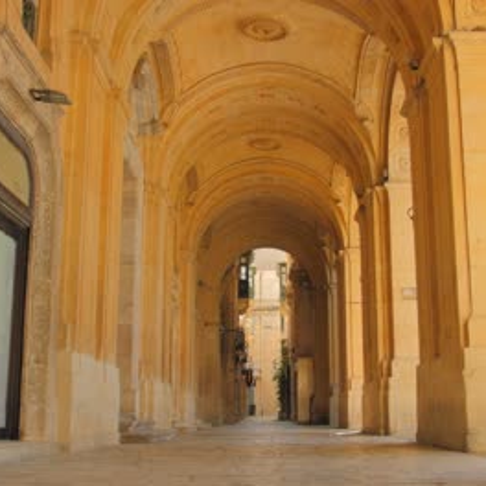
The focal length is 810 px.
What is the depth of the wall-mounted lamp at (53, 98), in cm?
746.5
